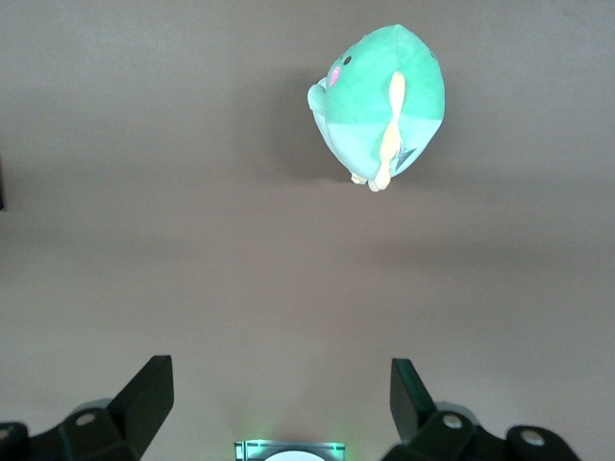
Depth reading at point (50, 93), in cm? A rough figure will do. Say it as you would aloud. Forty-six centimetres.
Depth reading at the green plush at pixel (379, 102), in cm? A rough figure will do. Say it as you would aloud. Twenty-nine centimetres.
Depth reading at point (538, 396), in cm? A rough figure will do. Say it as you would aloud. Sixty centimetres.
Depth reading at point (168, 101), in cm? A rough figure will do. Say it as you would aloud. Forty-six centimetres.
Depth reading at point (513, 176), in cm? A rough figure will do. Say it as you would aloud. Forty-eight centimetres.
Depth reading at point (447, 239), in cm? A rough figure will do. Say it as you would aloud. Fifty-one centimetres.
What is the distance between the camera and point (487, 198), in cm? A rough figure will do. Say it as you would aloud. Forty-nine centimetres.
